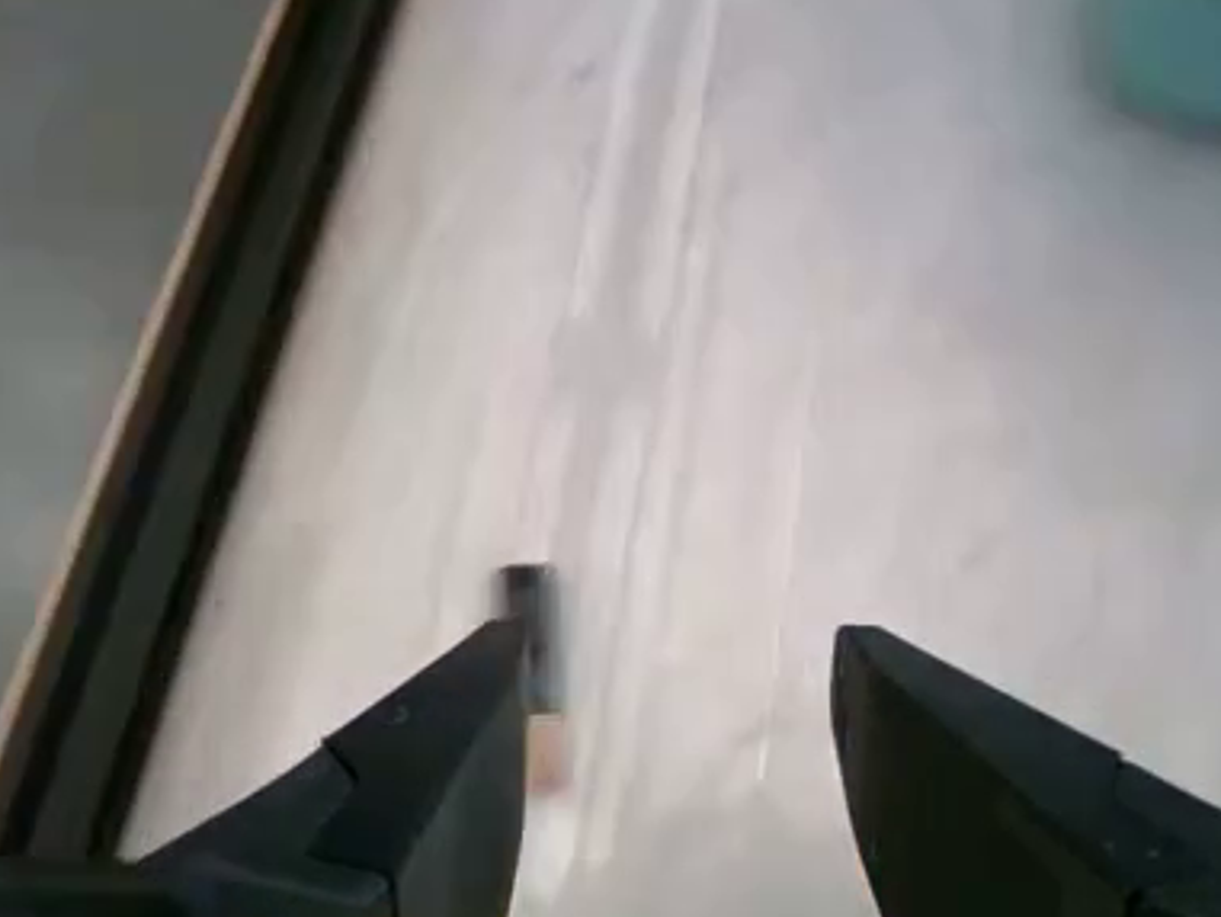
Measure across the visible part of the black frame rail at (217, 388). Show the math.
True size ~ 2.6 cm
Edge pixels: (143, 363), (258, 403)
Size in pixels = sqrt((258 - 143)**2 + (403 - 363)**2) = 122 px
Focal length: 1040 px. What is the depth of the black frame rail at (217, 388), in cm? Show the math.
Depth = focal length * true size / size in pixels = 1040 * 2.6 / 122 = 22.2 cm
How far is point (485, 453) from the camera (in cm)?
22.8
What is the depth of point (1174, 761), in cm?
19.0
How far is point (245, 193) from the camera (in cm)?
24.5
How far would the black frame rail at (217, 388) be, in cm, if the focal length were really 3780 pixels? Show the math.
Depth = focal length * true size / size in pixels = 3780 * 2.6 / 122 = 80.6 cm
